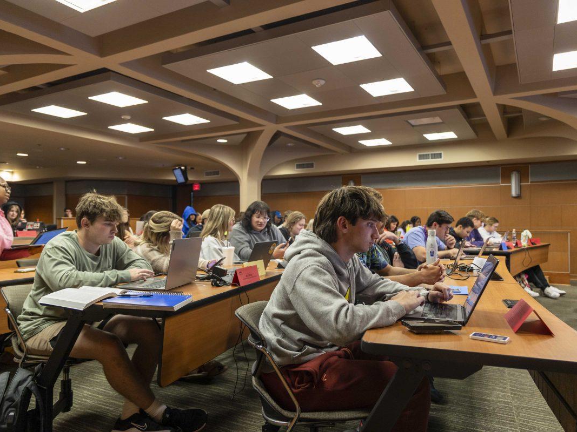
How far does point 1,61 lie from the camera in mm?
4353

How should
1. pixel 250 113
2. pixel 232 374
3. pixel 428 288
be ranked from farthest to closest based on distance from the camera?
pixel 250 113, pixel 232 374, pixel 428 288

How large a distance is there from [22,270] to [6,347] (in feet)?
2.17

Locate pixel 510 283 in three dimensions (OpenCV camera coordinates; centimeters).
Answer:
(133, 41, 235)

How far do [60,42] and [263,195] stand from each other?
29.3 ft

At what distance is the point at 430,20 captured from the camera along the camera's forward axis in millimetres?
4414

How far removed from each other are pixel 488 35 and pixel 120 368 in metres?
4.80

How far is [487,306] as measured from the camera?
5.56 ft

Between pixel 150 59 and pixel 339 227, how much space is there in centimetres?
448

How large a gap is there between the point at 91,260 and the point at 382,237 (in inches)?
76.0

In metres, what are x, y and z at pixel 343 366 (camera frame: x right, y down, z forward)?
(0.18, 0.51, 1.33)

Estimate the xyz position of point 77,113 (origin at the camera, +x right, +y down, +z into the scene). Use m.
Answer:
(-3.48, -1.69, 6.61)

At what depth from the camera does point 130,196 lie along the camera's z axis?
1342 centimetres

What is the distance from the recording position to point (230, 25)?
3714 millimetres

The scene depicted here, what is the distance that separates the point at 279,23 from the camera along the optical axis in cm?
427

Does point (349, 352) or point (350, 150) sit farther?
point (350, 150)

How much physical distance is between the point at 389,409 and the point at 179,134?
7700 millimetres

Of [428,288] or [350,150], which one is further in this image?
[350,150]

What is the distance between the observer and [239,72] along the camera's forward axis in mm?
4867

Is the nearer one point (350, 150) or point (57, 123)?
point (57, 123)

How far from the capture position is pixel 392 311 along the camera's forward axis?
1356 millimetres

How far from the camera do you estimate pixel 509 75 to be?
5.41 meters

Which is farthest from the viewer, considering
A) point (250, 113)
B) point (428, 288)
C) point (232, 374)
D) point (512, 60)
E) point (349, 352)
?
point (250, 113)
